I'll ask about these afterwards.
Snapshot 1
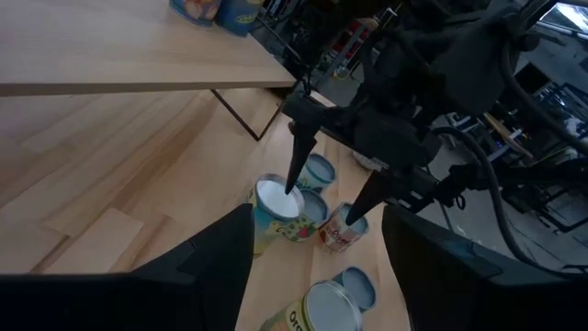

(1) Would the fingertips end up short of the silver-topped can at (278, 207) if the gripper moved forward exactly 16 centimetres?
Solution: yes
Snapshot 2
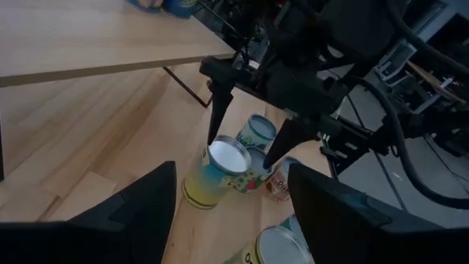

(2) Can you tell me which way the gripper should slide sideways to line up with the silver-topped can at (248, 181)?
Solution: right
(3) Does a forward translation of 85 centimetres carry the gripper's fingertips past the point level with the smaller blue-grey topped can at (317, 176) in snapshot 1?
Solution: yes
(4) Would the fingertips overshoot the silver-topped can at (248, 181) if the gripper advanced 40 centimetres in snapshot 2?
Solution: yes
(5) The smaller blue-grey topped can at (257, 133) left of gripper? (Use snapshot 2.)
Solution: no
